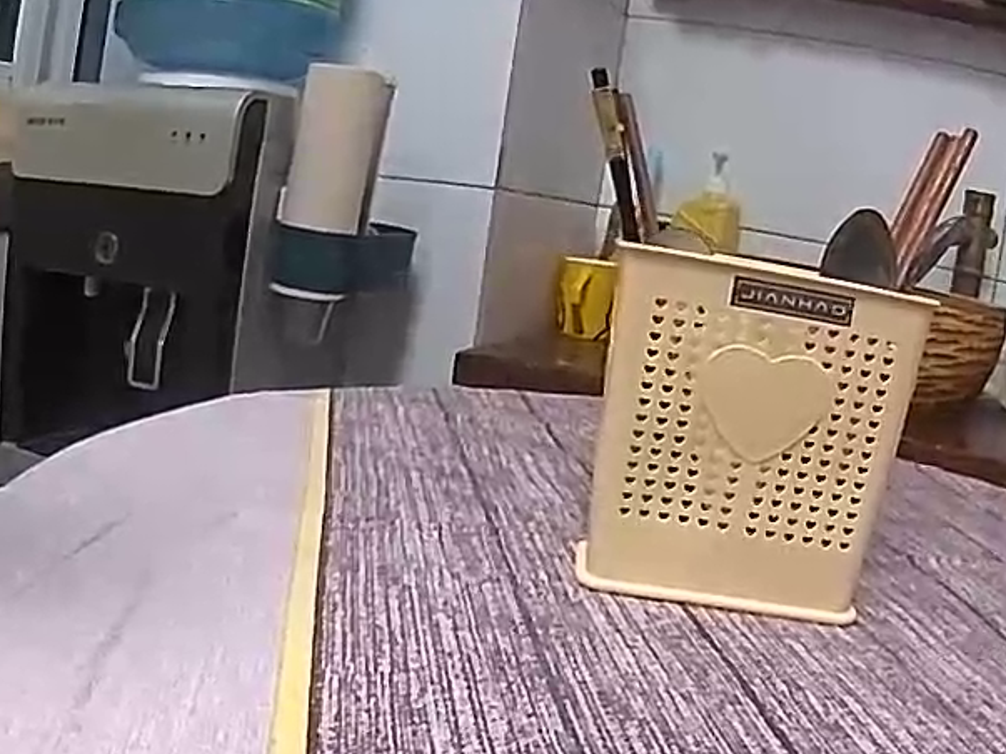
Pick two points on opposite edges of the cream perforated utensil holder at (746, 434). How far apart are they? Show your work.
Physical size ≈ 13.0 cm
Edges: (603, 414), (895, 456)
Size in pixels = √((895 - 603)² + (456 - 414)²) = 295 px
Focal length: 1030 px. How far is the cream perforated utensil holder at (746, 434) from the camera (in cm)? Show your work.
Depth = focal length × physical size / size in pixels = 1030 × 13.0 / 295 = 45.4 cm
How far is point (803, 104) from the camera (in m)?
1.333
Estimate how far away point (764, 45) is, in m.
1.329
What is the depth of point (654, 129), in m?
1.406
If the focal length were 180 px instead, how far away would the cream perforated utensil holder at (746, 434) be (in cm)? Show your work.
Depth = focal length × physical size / size in pixels = 180 × 13.0 / 295 = 7.9 cm
